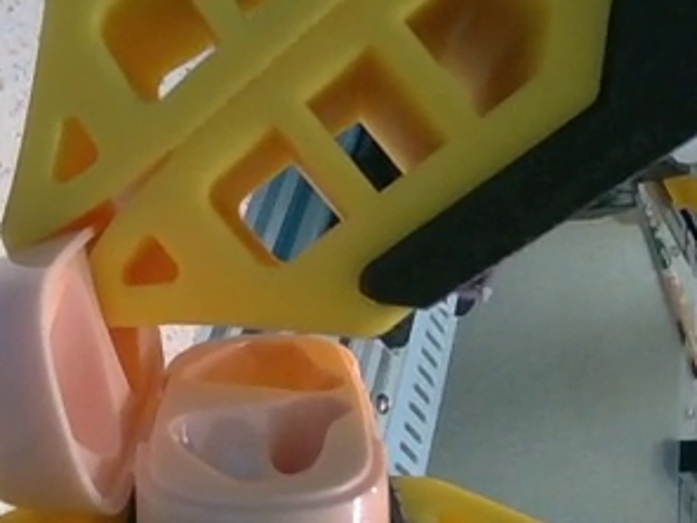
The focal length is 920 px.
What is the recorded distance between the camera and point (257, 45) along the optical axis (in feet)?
0.26

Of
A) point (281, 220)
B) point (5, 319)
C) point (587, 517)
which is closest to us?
point (5, 319)

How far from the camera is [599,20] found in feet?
0.23

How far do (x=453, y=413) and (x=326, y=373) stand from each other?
1.465 feet

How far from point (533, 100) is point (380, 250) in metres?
0.02

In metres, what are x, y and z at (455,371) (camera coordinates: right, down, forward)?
(0.059, 0.061, 0.530)

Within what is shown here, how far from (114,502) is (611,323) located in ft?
2.34

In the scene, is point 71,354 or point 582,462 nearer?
point 71,354

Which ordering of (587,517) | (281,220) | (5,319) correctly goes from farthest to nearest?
(587,517), (281,220), (5,319)

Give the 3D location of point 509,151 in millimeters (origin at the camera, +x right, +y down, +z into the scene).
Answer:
(13, -9, 75)

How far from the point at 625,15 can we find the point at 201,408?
0.152ft

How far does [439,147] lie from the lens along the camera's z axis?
77 millimetres

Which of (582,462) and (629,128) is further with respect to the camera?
(582,462)

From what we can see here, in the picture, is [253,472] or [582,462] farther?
[582,462]

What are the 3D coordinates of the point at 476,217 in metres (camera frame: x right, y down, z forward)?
(0.010, -0.004, 0.076)

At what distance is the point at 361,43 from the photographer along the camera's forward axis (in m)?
0.08

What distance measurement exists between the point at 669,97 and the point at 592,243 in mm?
693

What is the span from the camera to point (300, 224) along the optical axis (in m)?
0.41

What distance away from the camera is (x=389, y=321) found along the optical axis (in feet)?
0.26

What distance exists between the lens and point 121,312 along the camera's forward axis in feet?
0.28

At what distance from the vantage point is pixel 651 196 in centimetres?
87.3

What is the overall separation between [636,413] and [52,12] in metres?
0.74

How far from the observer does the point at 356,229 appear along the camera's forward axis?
0.08m
